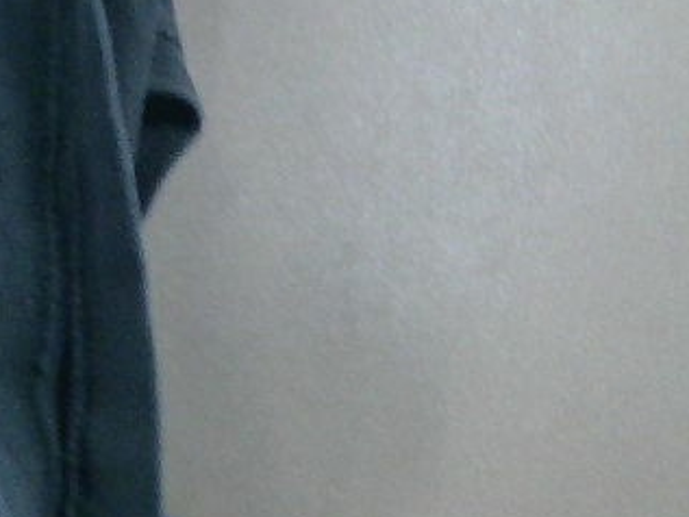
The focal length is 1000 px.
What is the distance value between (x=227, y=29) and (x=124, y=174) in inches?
2.16

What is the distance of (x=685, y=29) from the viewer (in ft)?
0.918

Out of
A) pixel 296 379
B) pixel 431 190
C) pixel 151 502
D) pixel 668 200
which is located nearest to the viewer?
pixel 151 502

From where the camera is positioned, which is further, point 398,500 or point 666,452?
point 666,452

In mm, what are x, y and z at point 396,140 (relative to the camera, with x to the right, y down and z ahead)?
(12, -28, 246)

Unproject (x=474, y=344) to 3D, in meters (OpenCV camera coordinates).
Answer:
(0.030, 0.020, 0.242)

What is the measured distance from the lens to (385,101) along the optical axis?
24.7 centimetres

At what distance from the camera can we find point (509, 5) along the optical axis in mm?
264

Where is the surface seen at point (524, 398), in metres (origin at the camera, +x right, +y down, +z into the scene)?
(0.042, 0.033, 0.243)

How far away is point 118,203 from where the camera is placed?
0.200 meters

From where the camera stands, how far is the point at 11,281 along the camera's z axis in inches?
7.73

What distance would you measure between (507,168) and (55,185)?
0.366 feet

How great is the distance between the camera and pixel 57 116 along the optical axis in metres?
0.205

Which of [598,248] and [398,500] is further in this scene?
[598,248]

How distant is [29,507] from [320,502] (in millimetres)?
67

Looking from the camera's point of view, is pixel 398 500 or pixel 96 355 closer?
pixel 96 355

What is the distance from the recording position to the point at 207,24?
235 millimetres

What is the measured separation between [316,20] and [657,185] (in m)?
0.096

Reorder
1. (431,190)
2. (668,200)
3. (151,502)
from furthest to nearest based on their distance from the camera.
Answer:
(668,200), (431,190), (151,502)

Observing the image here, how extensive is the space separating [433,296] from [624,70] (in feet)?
0.268

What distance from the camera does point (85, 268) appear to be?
20.0 centimetres

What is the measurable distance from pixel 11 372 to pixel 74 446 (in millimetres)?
19

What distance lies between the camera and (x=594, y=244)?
25.8 cm
